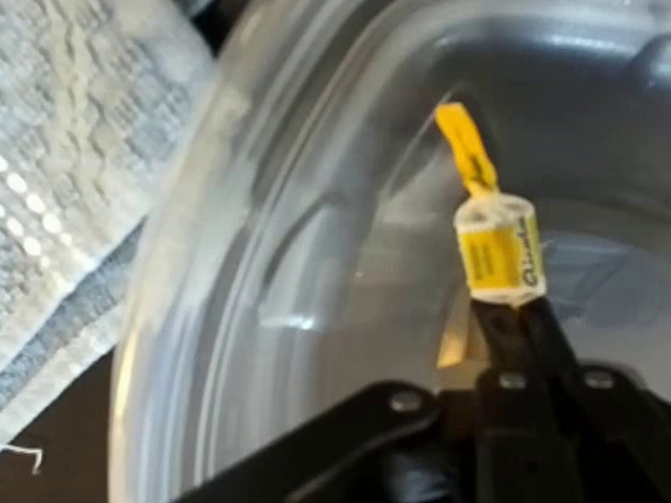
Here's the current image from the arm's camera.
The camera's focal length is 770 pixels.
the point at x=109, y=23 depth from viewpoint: 146mm
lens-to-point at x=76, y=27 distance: 150mm
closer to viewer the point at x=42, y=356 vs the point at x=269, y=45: The point at x=269, y=45
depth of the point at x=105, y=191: 160mm
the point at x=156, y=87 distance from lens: 149mm
